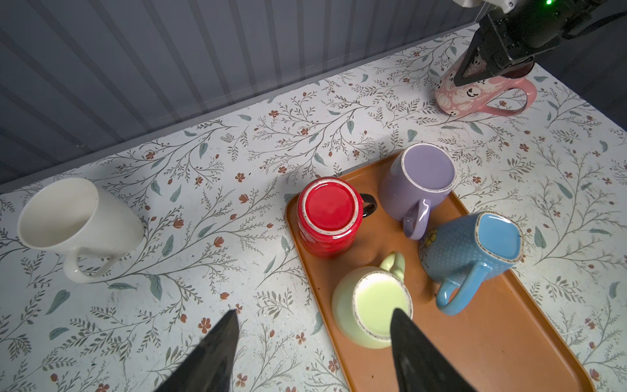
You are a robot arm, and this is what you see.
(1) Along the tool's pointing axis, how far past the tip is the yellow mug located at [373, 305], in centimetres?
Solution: 8.1 cm
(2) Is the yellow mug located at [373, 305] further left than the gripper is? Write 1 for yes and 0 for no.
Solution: 0
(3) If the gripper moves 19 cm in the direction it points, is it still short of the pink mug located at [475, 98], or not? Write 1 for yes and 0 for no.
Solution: 1
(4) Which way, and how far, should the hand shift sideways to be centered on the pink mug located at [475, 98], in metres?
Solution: Right by 0.276 m
